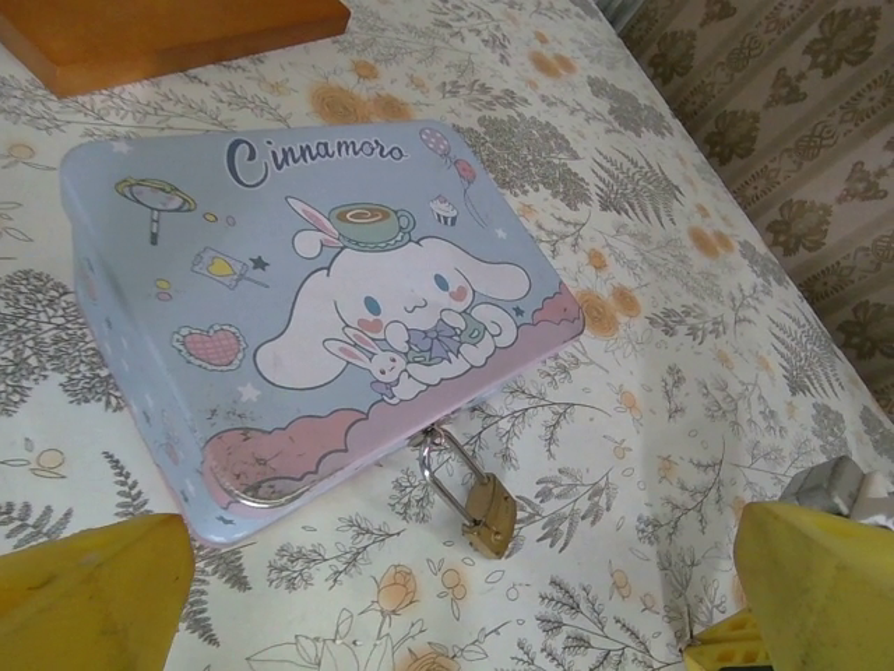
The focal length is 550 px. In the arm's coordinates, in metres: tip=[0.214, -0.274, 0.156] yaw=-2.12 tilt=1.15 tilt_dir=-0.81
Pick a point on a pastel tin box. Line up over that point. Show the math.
Pastel tin box: pixel (278, 322)
Going straight down, the gripper lands at: (263, 635)
Offset right in the picture ≈ -0.029 m (measured in the arm's xy plane; from this camera angle, the point appears right of the landing spot)
Offset up in the picture ≈ 0.078 m
Picture right, in the arm's axes = (cos(yaw), sin(yaw)) = (cos(-2.12), sin(-2.12)) = (-0.522, -0.853)
Picture up, in the arm's axes = (-sin(yaw), cos(yaw)) = (0.853, -0.522)
Move = offset right · picture right + offset up · picture up = -0.029 · (-0.522, -0.853) + 0.078 · (0.853, -0.522) = (0.082, -0.016) m
Target = tip + move = (0.214, -0.274) + (0.082, -0.016) = (0.296, -0.290) m
Length of the move = √(0.082² + (-0.016)²) = 0.084 m
Lined up already (within 0.02 m)? 0.084 ≥ 0.02, so no
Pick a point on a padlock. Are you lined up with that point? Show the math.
Padlock: pixel (486, 512)
Going straight down, the gripper lands at: (263, 635)
Offset right in the picture ≈ 0.081 m
Offset up in the picture ≈ 0.050 m
Picture right, in the arm's axes = (cos(yaw), sin(yaw)) = (cos(-2.12), sin(-2.12)) = (-0.522, -0.853)
Picture up, in the arm's axes = (-sin(yaw), cos(yaw)) = (0.853, -0.522)
Move = offset right · picture right + offset up · picture up = 0.081 · (-0.522, -0.853) + 0.050 · (0.853, -0.522) = (0.000, -0.095) m
Target = tip + move = (0.214, -0.274) + (0.000, -0.095) = (0.214, -0.369) m
Length of the move = √(0.000² + (-0.095)²) = 0.095 m
Lined up (within 0.02 m)? 0.095 ≥ 0.02, so no
